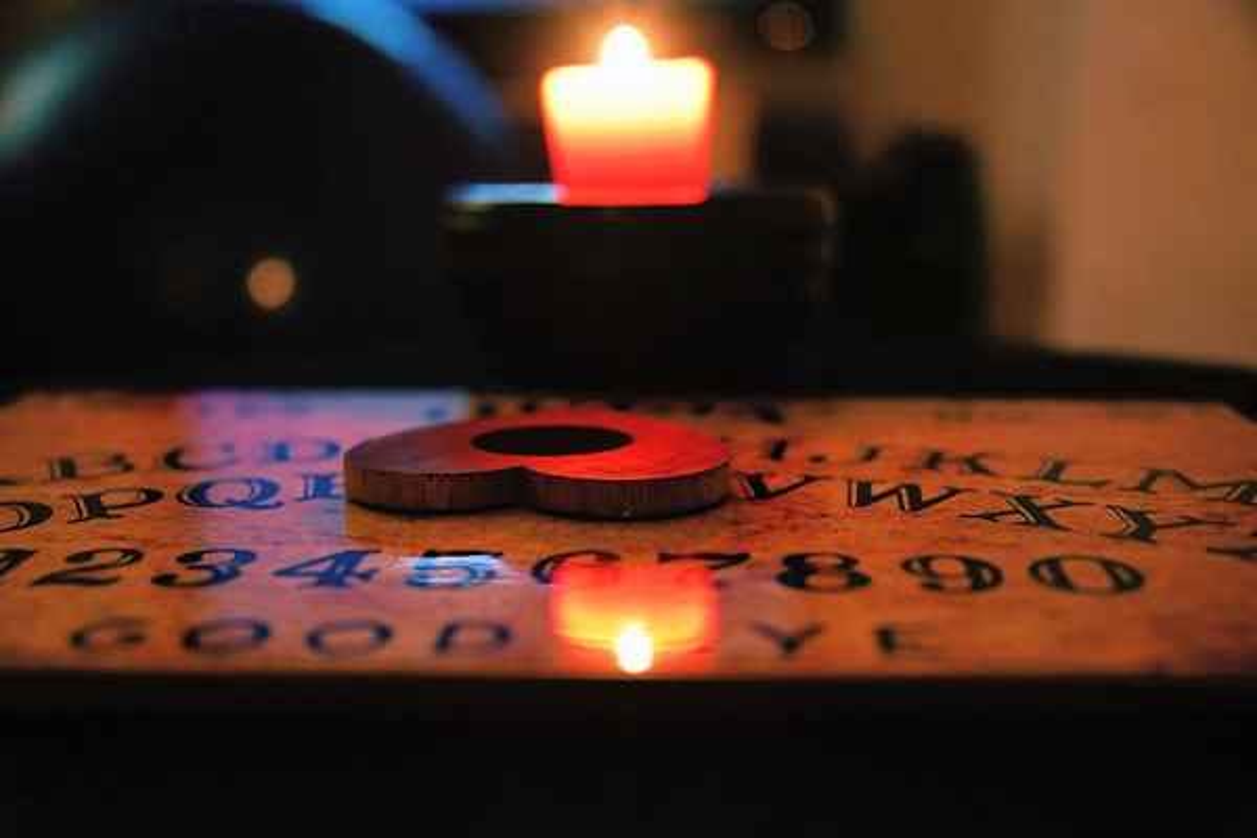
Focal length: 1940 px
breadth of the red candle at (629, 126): 0.05 m
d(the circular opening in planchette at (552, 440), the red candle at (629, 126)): 0.14 m
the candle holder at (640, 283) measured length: 0.11 m
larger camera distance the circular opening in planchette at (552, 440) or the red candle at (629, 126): The red candle
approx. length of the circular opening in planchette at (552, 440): 0.04 m
